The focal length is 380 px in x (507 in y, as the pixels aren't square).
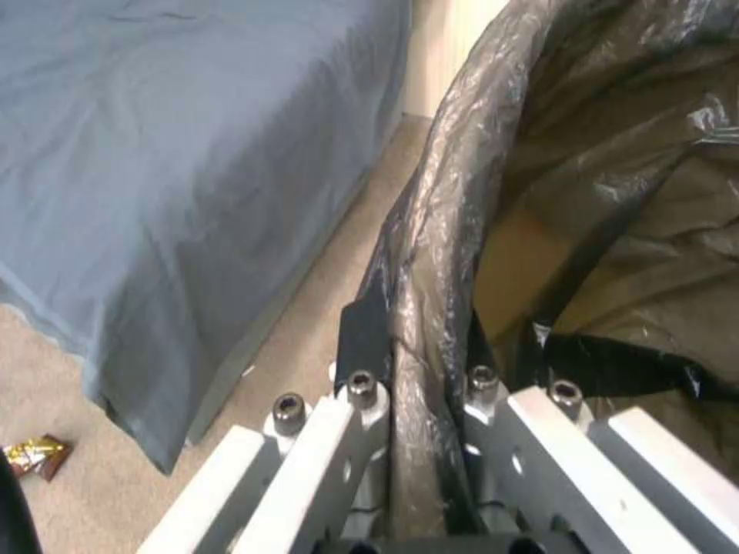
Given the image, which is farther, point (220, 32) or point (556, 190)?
point (220, 32)

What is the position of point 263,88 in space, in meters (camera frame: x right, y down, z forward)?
(-0.139, -0.193, 0.496)

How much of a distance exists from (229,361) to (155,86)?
30.9 cm

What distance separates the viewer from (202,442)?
1.868ft

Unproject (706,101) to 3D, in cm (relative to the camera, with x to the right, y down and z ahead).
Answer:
(15.5, -6.3, 17.2)

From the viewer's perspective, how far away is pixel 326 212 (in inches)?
24.41

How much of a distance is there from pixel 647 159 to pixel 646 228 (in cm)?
4.0

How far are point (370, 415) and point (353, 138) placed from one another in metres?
0.580

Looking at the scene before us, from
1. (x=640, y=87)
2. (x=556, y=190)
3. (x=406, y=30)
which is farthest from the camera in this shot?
(x=406, y=30)

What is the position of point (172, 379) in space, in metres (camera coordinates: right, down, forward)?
(-0.215, 0.079, 0.414)

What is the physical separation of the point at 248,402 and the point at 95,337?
0.274 metres

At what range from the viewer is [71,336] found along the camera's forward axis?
351 millimetres

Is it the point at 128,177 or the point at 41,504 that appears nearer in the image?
the point at 128,177

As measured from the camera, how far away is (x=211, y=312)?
1.465ft

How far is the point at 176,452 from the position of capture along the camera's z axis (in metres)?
0.433

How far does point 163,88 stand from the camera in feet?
1.705

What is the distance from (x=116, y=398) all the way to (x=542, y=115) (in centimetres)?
40.7

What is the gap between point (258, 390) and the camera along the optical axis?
0.598m

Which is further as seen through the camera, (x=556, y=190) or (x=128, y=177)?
(x=128, y=177)

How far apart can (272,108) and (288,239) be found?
0.450ft

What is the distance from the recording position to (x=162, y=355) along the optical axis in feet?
1.299

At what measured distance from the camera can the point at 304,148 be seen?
1.740 feet

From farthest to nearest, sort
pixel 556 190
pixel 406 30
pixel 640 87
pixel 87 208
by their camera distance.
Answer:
1. pixel 406 30
2. pixel 87 208
3. pixel 556 190
4. pixel 640 87
